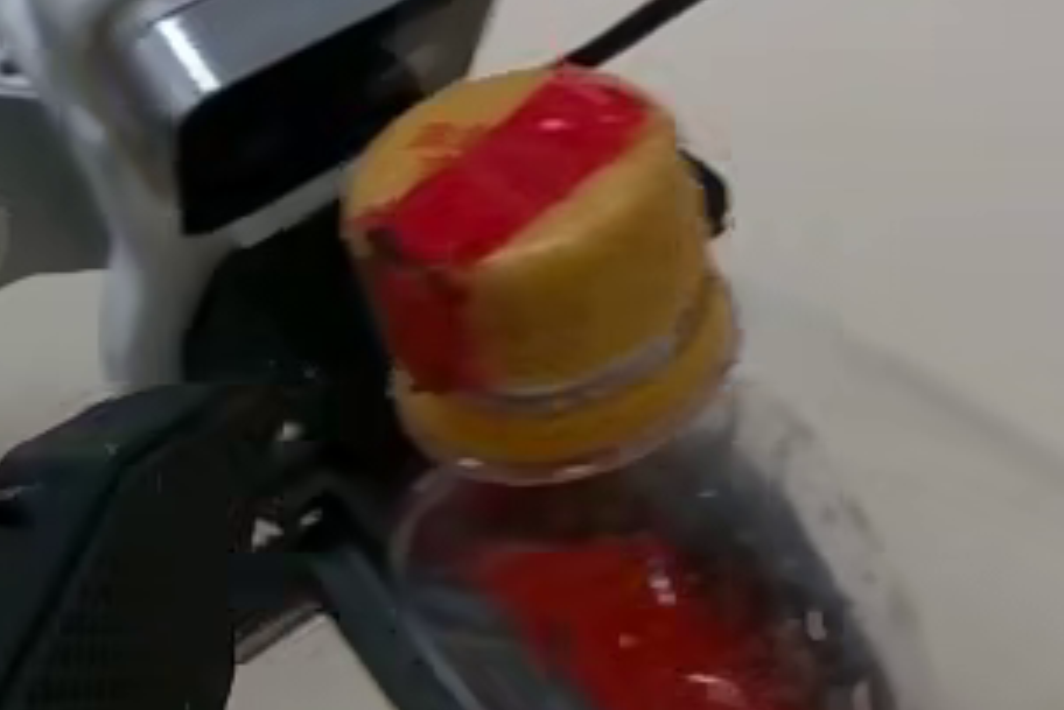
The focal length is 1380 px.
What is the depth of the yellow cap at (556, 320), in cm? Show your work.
Real size ≈ 3.4 cm
Edges: (481, 80), (598, 454)
Apparent size = √((598 − 481)² + (454 − 80)²) = 392 px
Distance from the camera = focal length × real size / apparent size = 1380 × 3.4 / 392 = 12.0 cm
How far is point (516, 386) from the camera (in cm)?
11.4
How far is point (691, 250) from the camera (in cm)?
11.6
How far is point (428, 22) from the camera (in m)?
0.15
